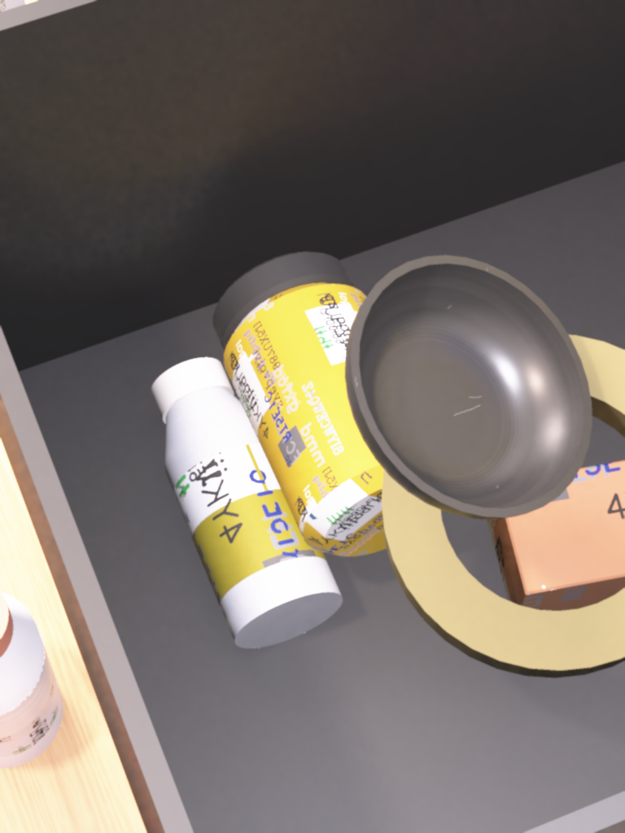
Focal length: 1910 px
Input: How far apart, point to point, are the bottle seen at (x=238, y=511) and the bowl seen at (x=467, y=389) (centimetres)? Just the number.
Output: 11.4
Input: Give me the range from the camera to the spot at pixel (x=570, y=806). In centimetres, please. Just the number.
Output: 70.8
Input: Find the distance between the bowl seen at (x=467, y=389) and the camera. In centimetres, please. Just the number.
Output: 64.3
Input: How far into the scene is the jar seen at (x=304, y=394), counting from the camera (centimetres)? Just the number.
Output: 68.9
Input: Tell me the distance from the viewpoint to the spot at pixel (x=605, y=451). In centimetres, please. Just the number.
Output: 77.1
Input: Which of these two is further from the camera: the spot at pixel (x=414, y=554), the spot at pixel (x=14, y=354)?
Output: spot at pixel (x=14, y=354)
